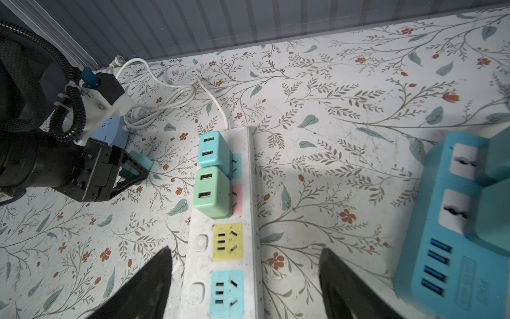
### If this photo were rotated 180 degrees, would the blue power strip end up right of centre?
no

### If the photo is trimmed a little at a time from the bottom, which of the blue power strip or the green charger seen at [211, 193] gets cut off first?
the blue power strip

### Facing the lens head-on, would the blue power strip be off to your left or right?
left

